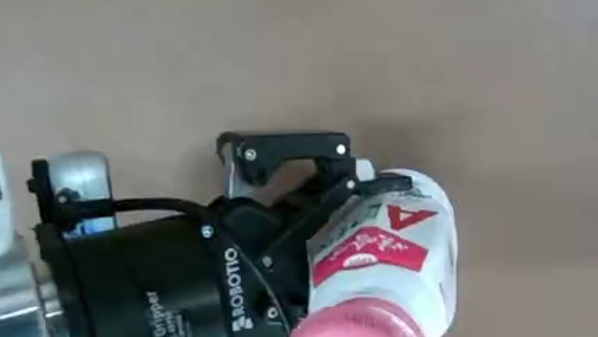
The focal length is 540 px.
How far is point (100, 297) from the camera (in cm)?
19.6
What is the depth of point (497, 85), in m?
0.335
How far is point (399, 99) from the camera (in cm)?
34.2
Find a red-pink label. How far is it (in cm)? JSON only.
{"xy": [373, 246], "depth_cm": 21.0}
